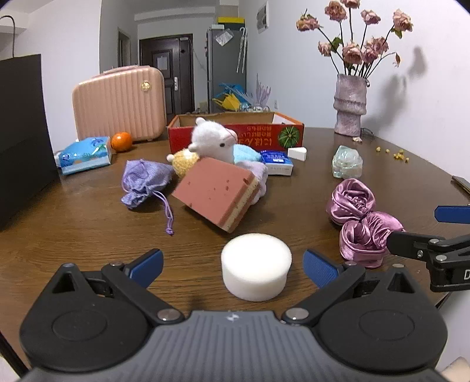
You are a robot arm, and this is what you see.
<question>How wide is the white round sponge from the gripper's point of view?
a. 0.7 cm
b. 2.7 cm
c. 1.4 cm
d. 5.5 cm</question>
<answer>d</answer>
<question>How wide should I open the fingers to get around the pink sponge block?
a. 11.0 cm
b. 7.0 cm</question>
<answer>b</answer>
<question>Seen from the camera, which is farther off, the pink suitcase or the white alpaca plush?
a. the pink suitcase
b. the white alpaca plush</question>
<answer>a</answer>
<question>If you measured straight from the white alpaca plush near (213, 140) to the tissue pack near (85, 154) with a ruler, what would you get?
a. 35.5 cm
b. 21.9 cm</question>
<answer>a</answer>
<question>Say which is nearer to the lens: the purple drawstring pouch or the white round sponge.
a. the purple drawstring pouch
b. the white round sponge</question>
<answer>b</answer>
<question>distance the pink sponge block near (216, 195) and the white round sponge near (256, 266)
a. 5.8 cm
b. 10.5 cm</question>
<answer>b</answer>
